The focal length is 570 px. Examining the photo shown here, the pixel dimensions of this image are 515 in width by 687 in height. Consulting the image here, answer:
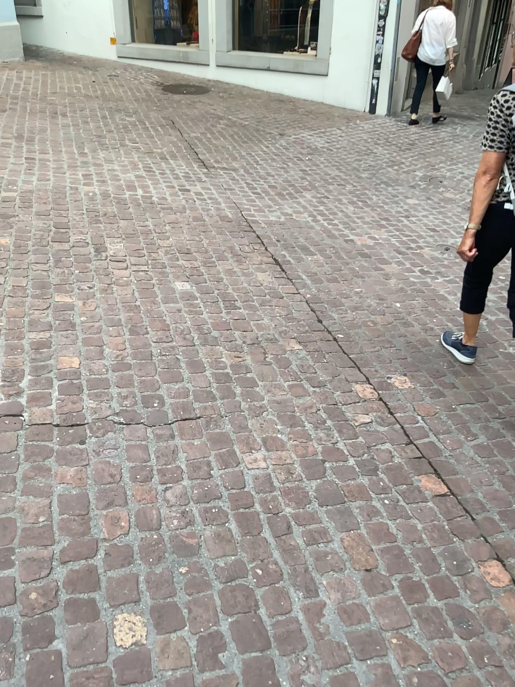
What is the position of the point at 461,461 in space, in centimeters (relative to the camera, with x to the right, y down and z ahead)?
(80, 49, 223)

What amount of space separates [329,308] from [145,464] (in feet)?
5.16

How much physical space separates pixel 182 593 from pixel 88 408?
2.83 feet

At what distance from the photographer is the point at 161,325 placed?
2764 millimetres

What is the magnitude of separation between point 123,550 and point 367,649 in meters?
0.73

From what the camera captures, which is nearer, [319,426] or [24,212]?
[319,426]

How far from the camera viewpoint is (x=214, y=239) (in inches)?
150

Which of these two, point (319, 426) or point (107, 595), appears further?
point (319, 426)

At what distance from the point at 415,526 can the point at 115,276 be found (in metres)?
2.03

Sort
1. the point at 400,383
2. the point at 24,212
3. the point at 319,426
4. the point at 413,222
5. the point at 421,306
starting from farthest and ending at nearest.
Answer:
1. the point at 413,222
2. the point at 24,212
3. the point at 421,306
4. the point at 400,383
5. the point at 319,426

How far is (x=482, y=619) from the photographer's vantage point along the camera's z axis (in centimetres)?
165

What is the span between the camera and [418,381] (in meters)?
2.67

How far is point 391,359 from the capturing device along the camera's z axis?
9.20 feet

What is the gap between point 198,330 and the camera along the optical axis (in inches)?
109

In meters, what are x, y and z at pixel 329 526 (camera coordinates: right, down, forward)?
(0.24, 0.62, 1.86)

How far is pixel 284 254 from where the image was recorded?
12.3 ft

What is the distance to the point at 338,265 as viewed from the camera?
3727mm

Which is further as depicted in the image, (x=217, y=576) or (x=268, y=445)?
(x=268, y=445)

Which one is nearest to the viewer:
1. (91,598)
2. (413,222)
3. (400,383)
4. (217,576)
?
(91,598)

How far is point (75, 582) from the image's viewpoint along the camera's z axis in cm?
155

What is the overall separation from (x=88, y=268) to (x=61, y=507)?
67.3 inches

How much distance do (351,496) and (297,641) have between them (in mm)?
583

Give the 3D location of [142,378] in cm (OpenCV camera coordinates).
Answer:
(-48, 18, 238)
